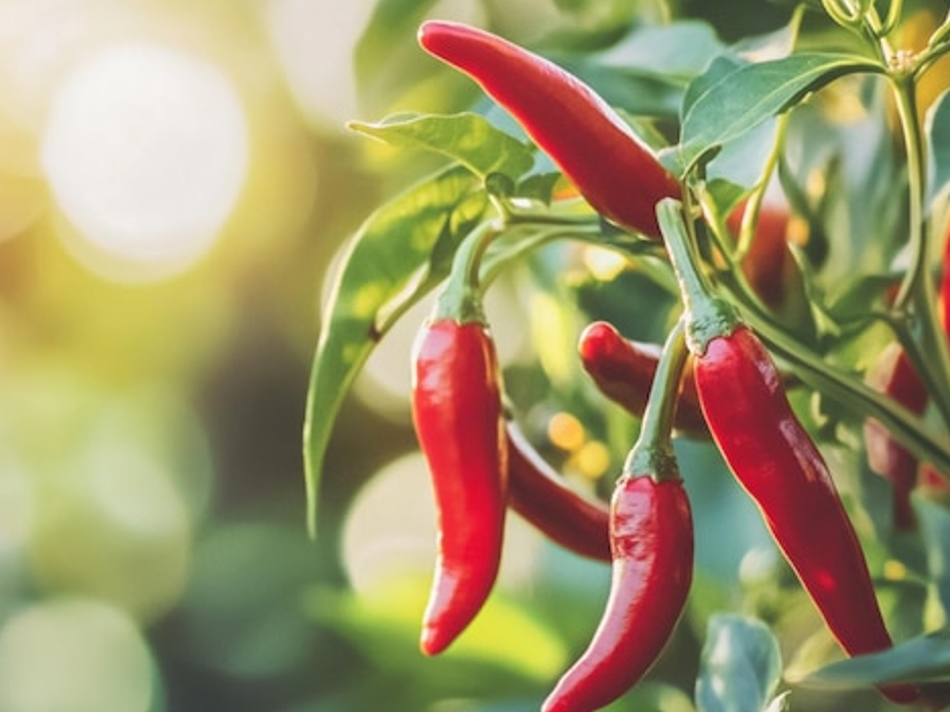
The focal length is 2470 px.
### What is the longest measurement of the hanging chili pepper @ (778, 458)? Tell me briefly.
Roughly 8.6 cm.

### Tell me the width of the pepper stem @ (660, 416) in the real world. Tell me briefly.
About 0.5 cm across.

### Report the longest visible dimension of the pepper stem @ (660, 416). Tell me briefly.
Estimated 2.6 cm.

### The hanging chili pepper @ (778, 458) less wide than 3 cm?
yes

